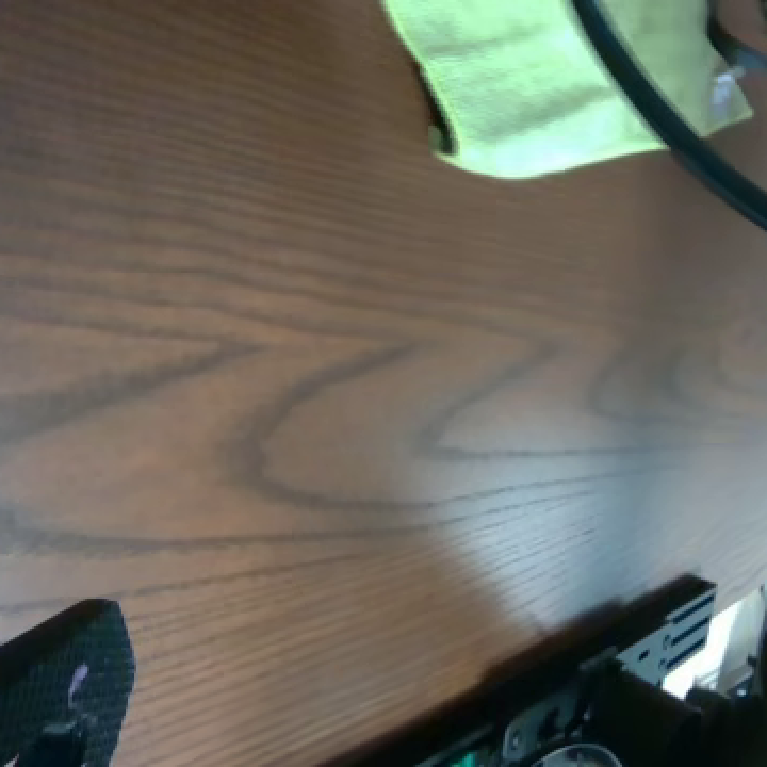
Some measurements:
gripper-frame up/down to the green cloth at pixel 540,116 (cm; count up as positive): 4
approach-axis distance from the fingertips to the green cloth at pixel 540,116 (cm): 28
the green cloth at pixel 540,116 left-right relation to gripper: right
